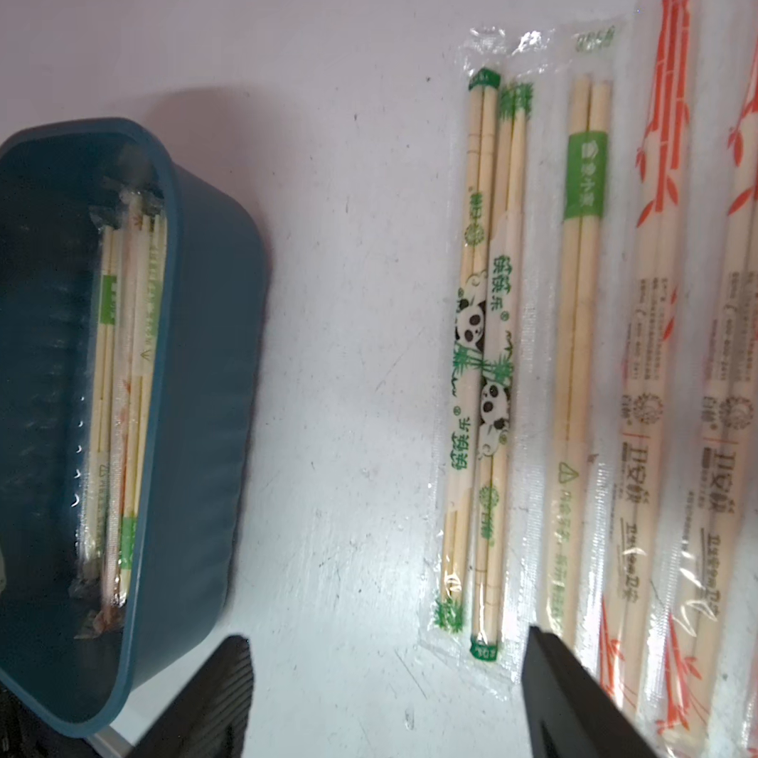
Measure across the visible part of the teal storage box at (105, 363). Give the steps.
Physical span ≈ 23.5 cm
Opposite edges: (66, 735), (132, 122)
Apparent span = √((132 - 66)² + (735 - 122)²) = 617 px
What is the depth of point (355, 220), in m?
0.215
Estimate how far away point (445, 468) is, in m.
0.194
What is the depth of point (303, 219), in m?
0.228
